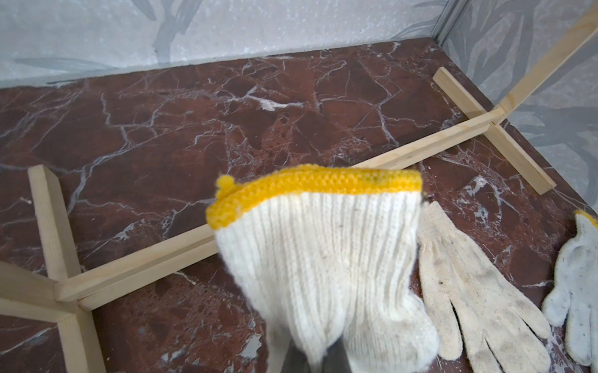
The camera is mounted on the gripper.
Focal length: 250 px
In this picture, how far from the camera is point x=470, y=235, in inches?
approx. 12.8 inches
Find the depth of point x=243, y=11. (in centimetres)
approx. 41.5 centimetres
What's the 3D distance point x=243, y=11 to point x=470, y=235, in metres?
approx. 0.456 metres
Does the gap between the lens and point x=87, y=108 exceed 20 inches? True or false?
false
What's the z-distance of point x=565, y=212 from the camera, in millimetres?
approx. 375 millimetres
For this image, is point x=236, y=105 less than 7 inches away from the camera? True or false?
false
